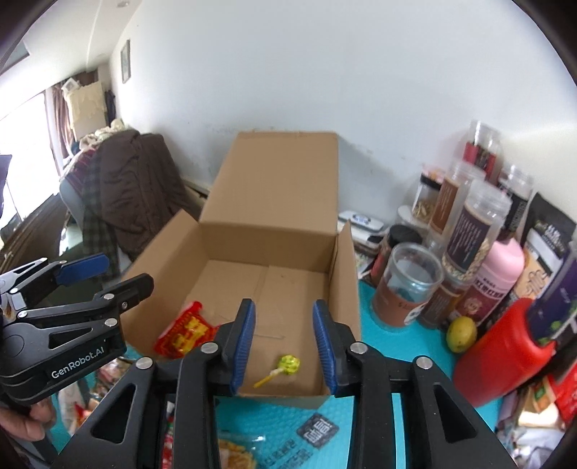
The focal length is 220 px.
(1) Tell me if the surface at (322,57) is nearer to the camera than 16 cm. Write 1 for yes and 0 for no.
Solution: 0
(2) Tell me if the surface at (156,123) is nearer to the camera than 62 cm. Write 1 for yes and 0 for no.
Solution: 0
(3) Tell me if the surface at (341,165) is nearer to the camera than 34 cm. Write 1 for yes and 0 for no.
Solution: 0
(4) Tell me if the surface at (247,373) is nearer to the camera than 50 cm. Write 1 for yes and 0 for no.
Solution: 1
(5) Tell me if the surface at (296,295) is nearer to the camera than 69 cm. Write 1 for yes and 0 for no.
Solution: 1
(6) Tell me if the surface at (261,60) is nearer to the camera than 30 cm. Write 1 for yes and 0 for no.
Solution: 0
